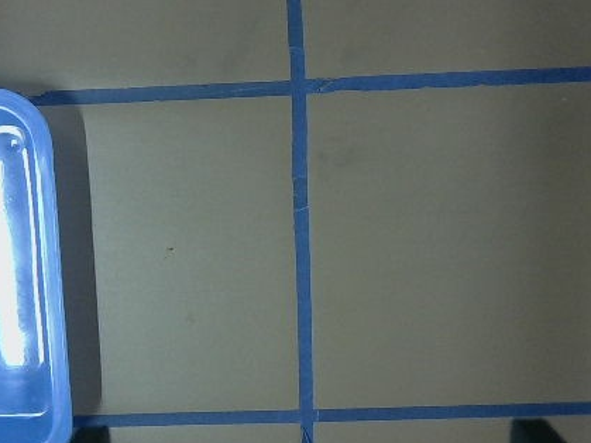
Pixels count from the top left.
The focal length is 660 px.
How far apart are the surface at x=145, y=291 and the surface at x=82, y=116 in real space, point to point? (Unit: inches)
Somewhere around 5.2in.
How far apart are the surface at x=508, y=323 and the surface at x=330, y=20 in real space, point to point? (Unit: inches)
Somewhere around 9.8in.
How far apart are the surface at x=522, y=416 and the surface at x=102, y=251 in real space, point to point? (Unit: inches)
Somewhere around 13.0in.
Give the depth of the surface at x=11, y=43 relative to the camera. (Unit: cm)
The camera is 43.4cm from the surface at x=11, y=43.
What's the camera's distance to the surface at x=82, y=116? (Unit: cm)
Roughly 44.4cm from the viewpoint.
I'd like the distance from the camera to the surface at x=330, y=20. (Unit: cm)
I'd estimate 43.8cm.
